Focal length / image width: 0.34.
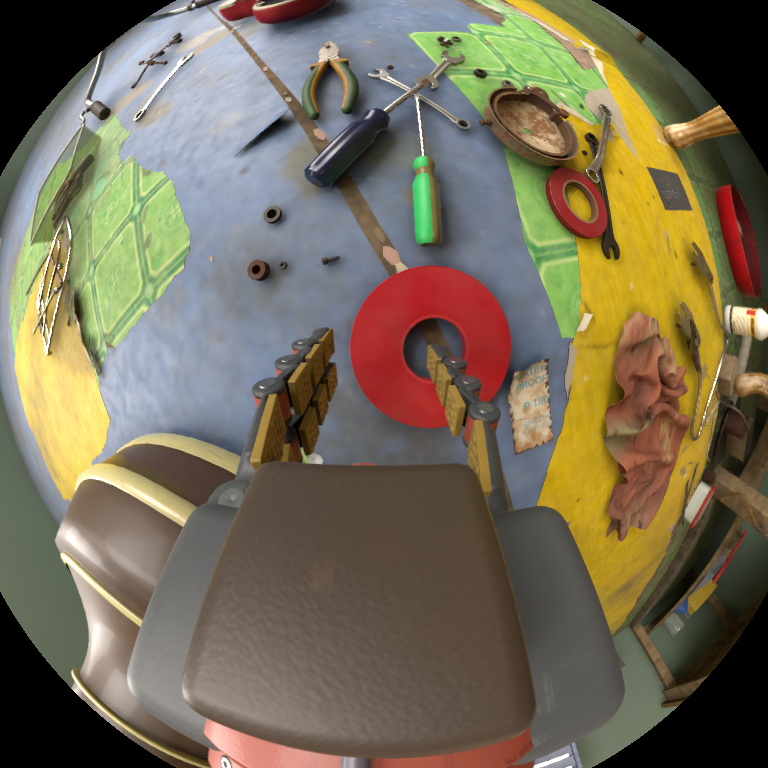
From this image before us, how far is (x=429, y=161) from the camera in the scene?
6.61 inches

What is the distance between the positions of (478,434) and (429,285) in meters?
0.147

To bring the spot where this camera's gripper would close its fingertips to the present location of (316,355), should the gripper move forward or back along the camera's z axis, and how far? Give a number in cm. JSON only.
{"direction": "back", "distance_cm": 3.0}

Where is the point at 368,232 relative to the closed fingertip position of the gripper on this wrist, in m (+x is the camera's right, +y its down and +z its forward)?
(-0.012, -0.123, 0.036)

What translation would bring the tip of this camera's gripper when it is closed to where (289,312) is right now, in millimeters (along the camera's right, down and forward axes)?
(-83, -54, 53)

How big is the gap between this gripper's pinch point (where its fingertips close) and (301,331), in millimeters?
99

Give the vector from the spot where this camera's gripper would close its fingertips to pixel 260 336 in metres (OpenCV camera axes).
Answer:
(-0.114, -0.034, 0.058)

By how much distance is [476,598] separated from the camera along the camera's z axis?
1.7cm

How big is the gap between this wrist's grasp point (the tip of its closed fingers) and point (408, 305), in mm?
70

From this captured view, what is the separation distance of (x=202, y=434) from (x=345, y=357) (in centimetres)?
19.7

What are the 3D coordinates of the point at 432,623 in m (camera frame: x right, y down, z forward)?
(0.004, 0.020, 0.015)

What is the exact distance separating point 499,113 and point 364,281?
256mm

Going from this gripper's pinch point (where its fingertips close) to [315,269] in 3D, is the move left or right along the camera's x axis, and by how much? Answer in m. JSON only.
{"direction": "left", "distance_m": 0.059}

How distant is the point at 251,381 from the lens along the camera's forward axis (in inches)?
9.35

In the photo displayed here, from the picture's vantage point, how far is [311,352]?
135 mm

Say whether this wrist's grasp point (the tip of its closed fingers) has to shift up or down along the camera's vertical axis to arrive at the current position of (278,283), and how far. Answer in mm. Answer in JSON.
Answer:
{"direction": "up", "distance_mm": 81}

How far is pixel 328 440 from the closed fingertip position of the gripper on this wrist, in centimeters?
11.8

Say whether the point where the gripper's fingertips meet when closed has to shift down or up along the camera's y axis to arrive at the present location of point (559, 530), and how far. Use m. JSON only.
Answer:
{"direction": "down", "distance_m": 0.041}

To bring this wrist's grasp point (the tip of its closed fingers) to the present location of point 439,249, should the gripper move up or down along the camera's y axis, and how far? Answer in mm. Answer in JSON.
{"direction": "up", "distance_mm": 108}

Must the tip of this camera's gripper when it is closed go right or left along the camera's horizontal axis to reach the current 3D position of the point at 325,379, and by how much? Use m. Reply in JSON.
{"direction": "left", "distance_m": 0.035}
